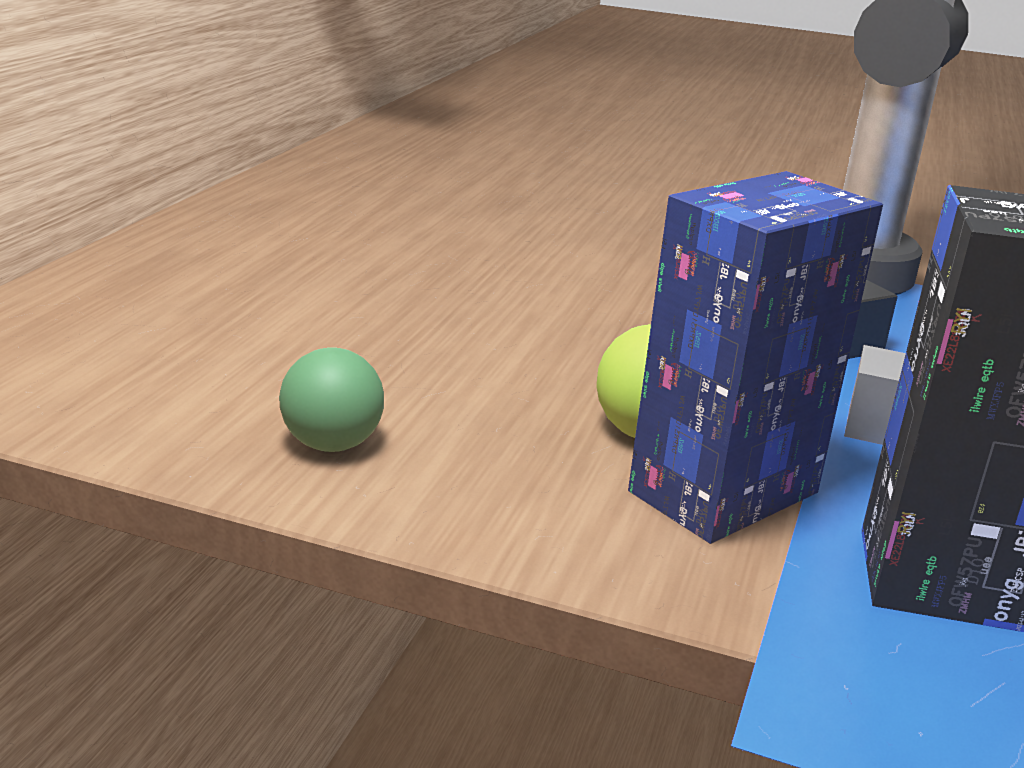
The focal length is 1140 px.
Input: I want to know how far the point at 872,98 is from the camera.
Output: 87.2 centimetres.
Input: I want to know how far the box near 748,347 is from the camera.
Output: 53.4 centimetres.
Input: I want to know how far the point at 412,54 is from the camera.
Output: 141.2 centimetres.
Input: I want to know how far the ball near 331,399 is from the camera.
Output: 60.5 centimetres.
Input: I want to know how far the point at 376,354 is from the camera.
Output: 75.5 centimetres.
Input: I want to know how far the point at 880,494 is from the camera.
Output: 56.7 centimetres.
